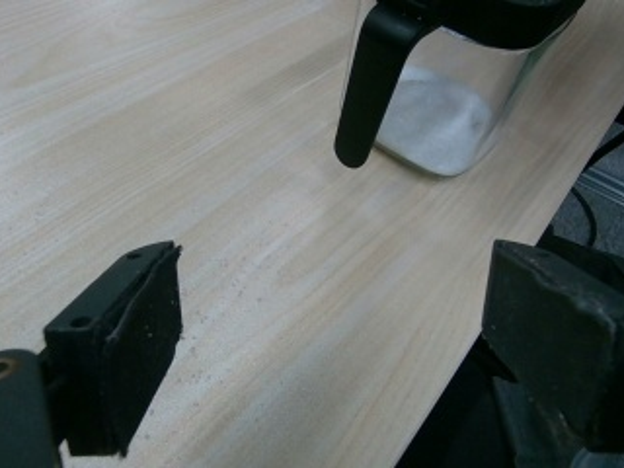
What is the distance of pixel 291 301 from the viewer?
153 mm

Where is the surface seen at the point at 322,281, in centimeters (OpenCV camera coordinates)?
(0.4, 1.8, 16.0)

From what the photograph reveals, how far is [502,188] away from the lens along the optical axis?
20.0cm

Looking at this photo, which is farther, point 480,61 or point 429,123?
point 429,123

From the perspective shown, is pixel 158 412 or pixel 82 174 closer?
pixel 158 412

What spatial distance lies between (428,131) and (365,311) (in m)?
0.08

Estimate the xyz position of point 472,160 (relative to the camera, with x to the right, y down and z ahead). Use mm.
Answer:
(74, -34, 196)

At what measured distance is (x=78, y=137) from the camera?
0.623 feet

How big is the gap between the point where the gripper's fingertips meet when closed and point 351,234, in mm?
62

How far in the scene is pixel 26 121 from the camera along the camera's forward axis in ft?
0.63

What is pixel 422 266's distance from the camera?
0.17m

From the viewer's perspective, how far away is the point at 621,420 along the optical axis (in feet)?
0.23

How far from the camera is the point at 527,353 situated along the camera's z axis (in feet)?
0.28

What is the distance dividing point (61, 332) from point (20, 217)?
128 millimetres

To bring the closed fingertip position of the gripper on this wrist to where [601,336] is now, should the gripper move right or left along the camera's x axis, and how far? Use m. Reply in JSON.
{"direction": "right", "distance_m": 0.040}

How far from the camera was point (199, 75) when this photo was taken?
0.23 m

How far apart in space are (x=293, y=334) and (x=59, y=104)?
0.16m

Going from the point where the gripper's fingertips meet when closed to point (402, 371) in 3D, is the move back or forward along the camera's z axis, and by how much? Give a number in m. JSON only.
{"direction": "forward", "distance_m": 0.029}

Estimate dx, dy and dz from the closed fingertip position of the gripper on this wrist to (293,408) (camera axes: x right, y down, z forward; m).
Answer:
(-0.012, 0.047, 0.018)

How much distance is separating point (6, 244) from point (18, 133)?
63mm

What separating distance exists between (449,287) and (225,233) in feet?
0.29

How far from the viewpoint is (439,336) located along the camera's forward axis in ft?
0.50

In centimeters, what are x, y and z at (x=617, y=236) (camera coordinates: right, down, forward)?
(77.7, 0.8, 109.2)

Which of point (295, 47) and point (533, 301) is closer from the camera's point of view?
point (533, 301)

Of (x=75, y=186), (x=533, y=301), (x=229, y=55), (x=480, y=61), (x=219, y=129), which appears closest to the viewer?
(x=533, y=301)

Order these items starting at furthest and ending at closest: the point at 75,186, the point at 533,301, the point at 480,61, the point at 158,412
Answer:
the point at 75,186
the point at 480,61
the point at 158,412
the point at 533,301

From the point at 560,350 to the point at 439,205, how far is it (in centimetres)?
11.8
